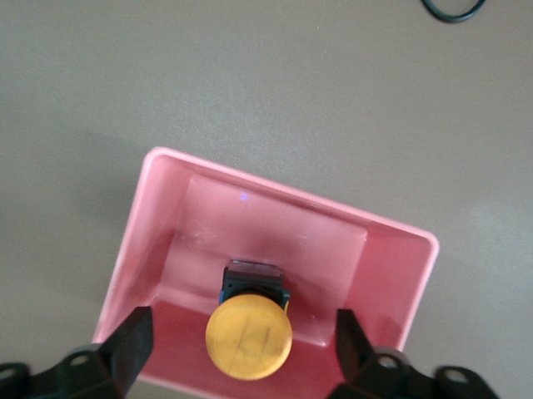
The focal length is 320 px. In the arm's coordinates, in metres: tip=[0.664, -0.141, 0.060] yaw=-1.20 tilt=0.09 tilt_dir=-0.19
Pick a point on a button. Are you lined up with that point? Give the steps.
Button: pixel (247, 337)
Going straight down, the gripper lands at: (247, 317)
Offset right in the picture ~ 0.000 m
Offset up in the picture ~ -0.001 m
Picture right, in the arm's axes = (cos(yaw), sin(yaw)) = (cos(-1.20), sin(-1.20)) = (0.362, -0.932)
Picture up, in the arm's axes = (-sin(yaw), cos(yaw)) = (0.932, 0.362)
Move = offset right * picture right + offset up * picture up = 0.000 * (0.362, -0.932) + (-0.001) * (0.932, 0.362) = (-0.001, 0.000) m
Target = tip + move = (0.664, -0.141) + (-0.001, 0.000) = (0.663, -0.141) m
Length of the move = sqrt((-0.001)**2 + 0.000**2) = 0.001 m
Lined up (within 0.02 m)? 0.001 < 0.02, so yes
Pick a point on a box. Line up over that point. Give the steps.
Box: pixel (274, 224)
Going straight down, the gripper lands at: (247, 317)
Offset right in the picture ~ 0.019 m
Offset up in the picture ~ 0.040 m
Picture right, in the arm's axes = (cos(yaw), sin(yaw)) = (cos(-1.20), sin(-1.20)) = (0.362, -0.932)
Picture up, in the arm's axes = (-sin(yaw), cos(yaw)) = (0.932, 0.362)
Move = offset right * picture right + offset up * picture up = 0.019 * (0.362, -0.932) + 0.040 * (0.932, 0.362) = (0.044, -0.003) m
Target = tip + move = (0.664, -0.141) + (0.044, -0.003) = (0.708, -0.144) m
Length of the move = sqrt(0.044**2 + (-0.003)**2) = 0.044 m
Lined up to begin with (within 0.02 m)? 0.044 >= 0.02, so no
